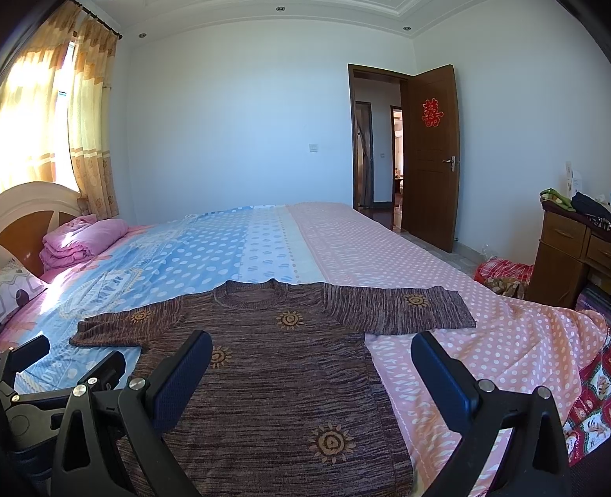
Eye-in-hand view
Question: The pale blue wall located at x=230, y=130 farther than the wide bed located at x=387, y=259 by? (in centimeters)
Answer: 145

Question: Is the spot at pixel x=147, y=129 in front of the spot at pixel x=367, y=120, as seen from the camera? Write 1 for yes and 0 for no.
Answer: 1

Question: the spot at pixel x=487, y=270 vs the wooden door located at x=430, y=158, which is further away
Answer: wooden door located at x=430, y=158

Question: Say which is nearer to the lens: the spot at pixel x=182, y=169 or the spot at pixel x=480, y=116.
Answer: spot at pixel x=480, y=116

Question: hey which is further back, the spot at pixel x=143, y=434 or the spot at pixel x=505, y=309
Answer: spot at pixel x=505, y=309

Question: Kindly provide the distance between the wooden door located at x=430, y=158 and the pale blue wall located at x=230, y=130. (in centimeters)
Answer: 211

Question: how far between the wide bed located at x=387, y=259 and the spot at pixel x=147, y=129
(in centimeters)
Answer: 262

